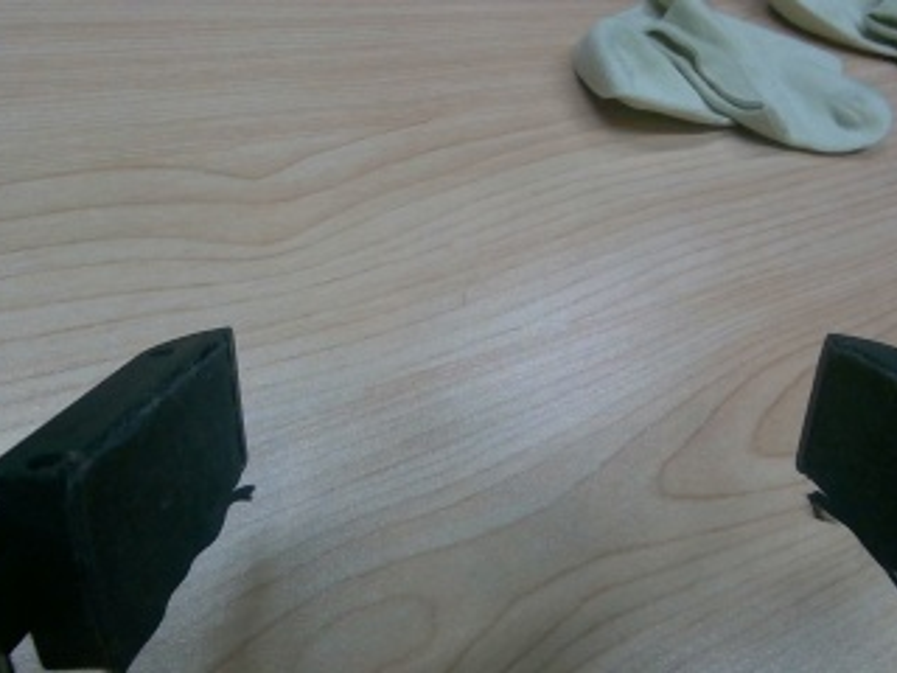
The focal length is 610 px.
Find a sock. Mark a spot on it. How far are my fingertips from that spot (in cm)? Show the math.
Where the fingertips would meet: pixel (517, 377), depth ~ 11.4 cm
Sock: pixel (763, 77), depth ~ 23.3 cm
Forward = object depth - fingertip depth = 23.3 - 11.4 = 11.9 cm
Right of the fingertips ~ 10.6 cm
Down from the fingertips ~ -10.8 cm
Straight-line distance = sqrt(forward**2 + right**2 + down**2) = sqrt(11.9**2 + 10.6**2 + (-10.8)**2) = 19.3 cm
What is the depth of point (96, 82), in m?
0.179
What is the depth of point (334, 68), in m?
0.204
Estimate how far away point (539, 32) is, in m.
0.244
